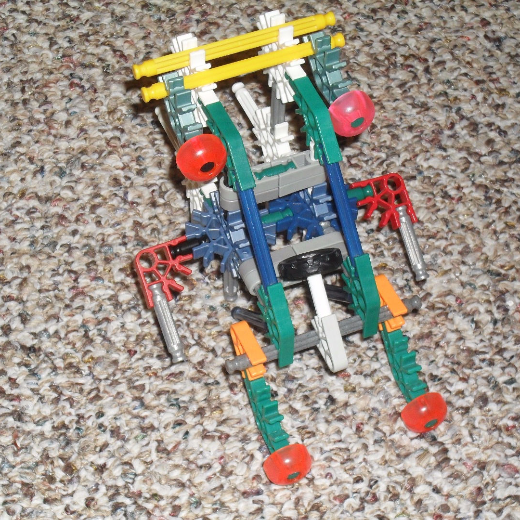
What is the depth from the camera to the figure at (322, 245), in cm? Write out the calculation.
Edge pixels: (136, 64), (296, 482)
Physical size across the view: about 18.4 cm
Apparent size = sqrt((296 - 136)^2 + (482 - 64)^2) = 448 px
Focal length: about 1320 px
Depth = focal length * physical size / apparent size = 1320 * 18.4 / 448 = 54.2 cm
